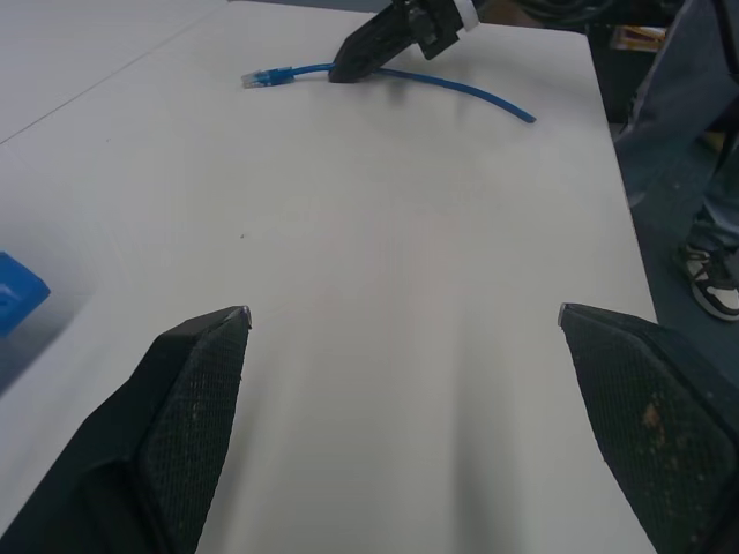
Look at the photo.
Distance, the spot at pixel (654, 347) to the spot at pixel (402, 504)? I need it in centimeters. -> ~9.4 cm
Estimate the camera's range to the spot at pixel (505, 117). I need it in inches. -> ~12.5 in
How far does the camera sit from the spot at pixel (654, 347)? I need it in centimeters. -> ~7.2 cm
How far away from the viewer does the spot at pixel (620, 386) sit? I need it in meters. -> ~0.079 m
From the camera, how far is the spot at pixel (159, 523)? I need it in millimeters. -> ~61 mm
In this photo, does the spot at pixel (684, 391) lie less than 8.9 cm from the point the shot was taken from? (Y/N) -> Y
